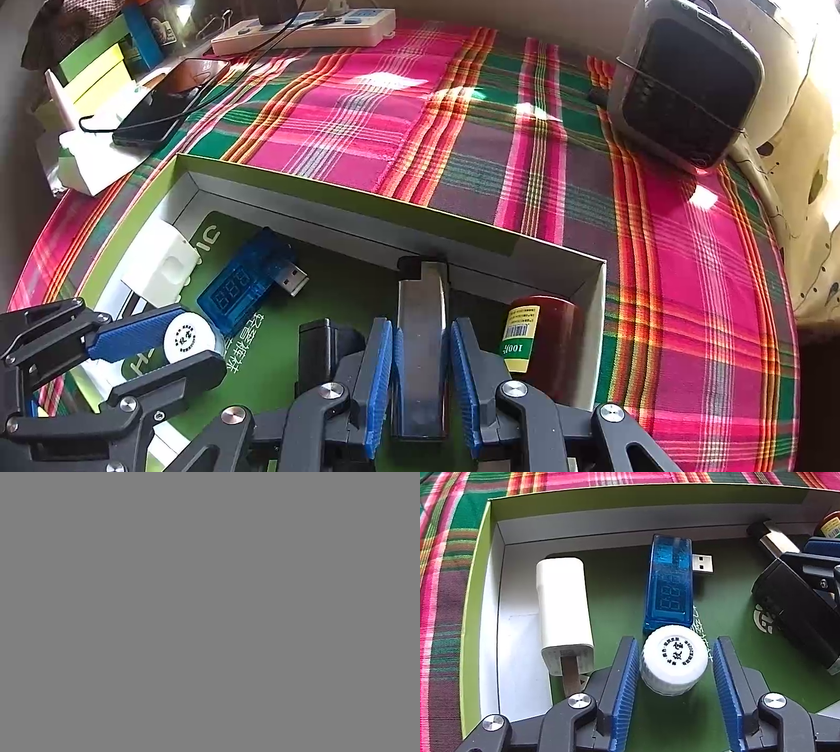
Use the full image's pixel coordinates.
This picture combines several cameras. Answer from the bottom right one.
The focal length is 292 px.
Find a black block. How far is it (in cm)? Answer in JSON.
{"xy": [797, 617], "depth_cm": 13.9}
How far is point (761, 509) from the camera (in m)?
0.186
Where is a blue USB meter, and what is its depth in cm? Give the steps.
Pixel: (668, 590)
Endpoints: (647, 584), (692, 588)
Size in the image = sqrt((692 - 647)^2 + (588 - 584)^2) = 45 px
Actual size ≈ 2.2 cm
Depth = focal length * actual size / size in the image = 292 * 2.2 / 45 = 14.3 cm
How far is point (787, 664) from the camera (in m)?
0.139
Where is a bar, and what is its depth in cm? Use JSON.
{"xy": [771, 538], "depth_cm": 17.8}
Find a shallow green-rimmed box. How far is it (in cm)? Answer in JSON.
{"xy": [482, 552], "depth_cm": 11.4}
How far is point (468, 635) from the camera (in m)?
0.087
